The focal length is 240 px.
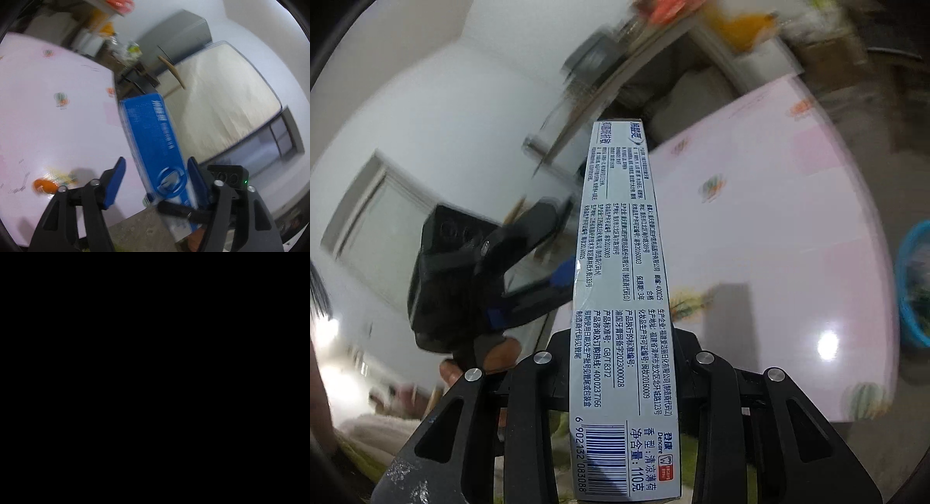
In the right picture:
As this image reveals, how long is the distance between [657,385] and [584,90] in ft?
4.200

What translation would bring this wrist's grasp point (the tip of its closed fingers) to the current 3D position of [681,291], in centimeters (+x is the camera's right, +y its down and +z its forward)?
(6.8, 0.8, 15.7)

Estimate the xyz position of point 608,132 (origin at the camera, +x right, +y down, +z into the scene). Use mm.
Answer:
(-10, -76, 134)

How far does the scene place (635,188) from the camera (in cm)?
11.1

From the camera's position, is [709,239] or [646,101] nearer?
[709,239]

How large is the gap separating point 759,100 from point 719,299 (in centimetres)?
40.4

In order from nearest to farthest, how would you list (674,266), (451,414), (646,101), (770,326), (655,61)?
1. (451,414)
2. (770,326)
3. (674,266)
4. (655,61)
5. (646,101)

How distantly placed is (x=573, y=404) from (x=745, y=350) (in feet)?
0.575

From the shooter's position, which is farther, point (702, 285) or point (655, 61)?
point (655, 61)

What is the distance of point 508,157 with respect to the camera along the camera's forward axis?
4.765 feet

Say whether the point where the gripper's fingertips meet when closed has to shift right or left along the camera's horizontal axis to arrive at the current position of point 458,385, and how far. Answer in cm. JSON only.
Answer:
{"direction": "left", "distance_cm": 6.3}

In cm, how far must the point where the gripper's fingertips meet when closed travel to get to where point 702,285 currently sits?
16.1

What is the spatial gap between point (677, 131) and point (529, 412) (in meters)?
1.347

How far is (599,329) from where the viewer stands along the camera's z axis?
0.078 m

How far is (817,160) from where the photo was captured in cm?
20.0

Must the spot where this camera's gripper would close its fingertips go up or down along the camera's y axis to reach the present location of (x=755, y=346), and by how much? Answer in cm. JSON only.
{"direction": "down", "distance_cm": 4.4}

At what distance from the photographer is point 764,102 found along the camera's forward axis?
32.6 cm

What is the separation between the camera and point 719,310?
8.99 inches

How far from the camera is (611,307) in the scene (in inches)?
3.24

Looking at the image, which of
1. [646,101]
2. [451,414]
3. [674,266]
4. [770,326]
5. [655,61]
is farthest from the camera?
[646,101]

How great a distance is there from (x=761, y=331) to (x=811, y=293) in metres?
0.057

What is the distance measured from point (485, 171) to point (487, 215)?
30.7cm

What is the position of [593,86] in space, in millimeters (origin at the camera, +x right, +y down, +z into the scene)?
(-132, -680, 780)

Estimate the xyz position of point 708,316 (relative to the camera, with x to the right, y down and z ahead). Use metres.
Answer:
(0.088, 0.065, 0.235)

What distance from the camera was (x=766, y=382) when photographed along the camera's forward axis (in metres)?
0.063

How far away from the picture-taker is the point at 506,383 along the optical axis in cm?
7.2

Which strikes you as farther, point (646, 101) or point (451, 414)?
point (646, 101)
